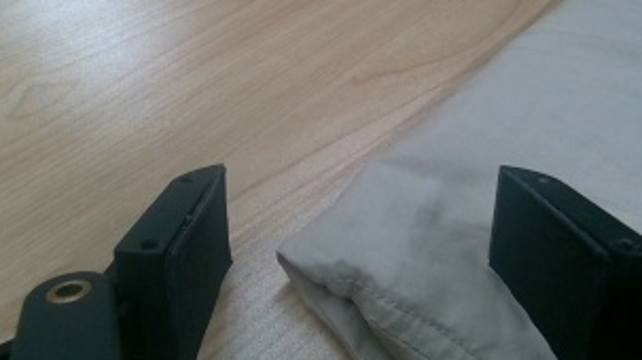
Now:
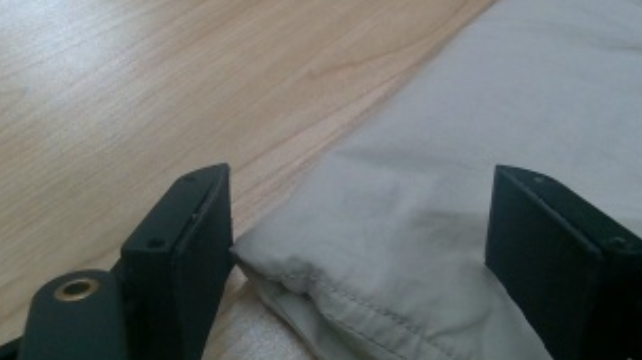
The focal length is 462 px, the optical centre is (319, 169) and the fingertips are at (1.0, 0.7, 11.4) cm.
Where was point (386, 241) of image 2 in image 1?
[433, 251]
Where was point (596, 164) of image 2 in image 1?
out of view
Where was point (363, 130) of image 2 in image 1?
[407, 138]
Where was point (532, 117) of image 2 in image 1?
[580, 133]
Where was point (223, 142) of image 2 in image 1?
[267, 143]
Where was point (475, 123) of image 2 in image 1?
[522, 137]
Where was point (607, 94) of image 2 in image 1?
out of view
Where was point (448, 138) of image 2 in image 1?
[494, 151]
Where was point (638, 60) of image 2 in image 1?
out of view
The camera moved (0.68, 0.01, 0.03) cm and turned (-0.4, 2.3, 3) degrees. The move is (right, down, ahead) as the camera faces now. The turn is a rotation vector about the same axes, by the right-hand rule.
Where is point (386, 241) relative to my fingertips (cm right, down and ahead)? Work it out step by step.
Match in image 1: (433, 251)
Lens distortion: small
With the camera's turn undone = (433, 251) rotated by (0.4, -2.3, -3) degrees = (417, 241)
Parallax in x = 417 - 386 = 31 px
Pixels from centre = 417 - 319 = 98 px
Depth = (focal length · move right - pixels from centre · move ahead) / parallax = (462 · 0.68 - 98 · 0.03) / 31 = (314.16 - 2.94) / 31 = 311.22 / 31 = 10.0 cm
Right of the camera = (x - centre x) · depth / focal length = (386 - 319) · 10.0 / 462 = 1.5 cm
Down from the camera = (y - centre y) · depth / focal length = (241 - 169) · 10.0 / 462 = 1.6 cm
From the fingertips = (right, down, depth) - fingertips = (1.5, 1.6, 10.0) - (1.0, 0.7, 11.4) = (0.5, 0.9, -1.4) cm
Between the fingers? yes
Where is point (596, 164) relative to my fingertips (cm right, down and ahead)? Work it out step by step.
Match in image 1: out of view, so can't triangulate
Estimated depth ≈ 12.3 cm
Right of the camera = (x - centre x) · depth / focal length = (596 - 319) · 12.3 / 462 = 7.4 cm
Down from the camera = (y - centre y) · depth / focal length = (164 - 169) · 12.3 / 462 = -0.1 cm
From the fingertips = (right, down, depth) - fingertips = (7.4, -0.1, 12.3) - (1.0, 0.7, 11.4) = (6.4, -0.8, 0.9) cm
Between the fingers? no
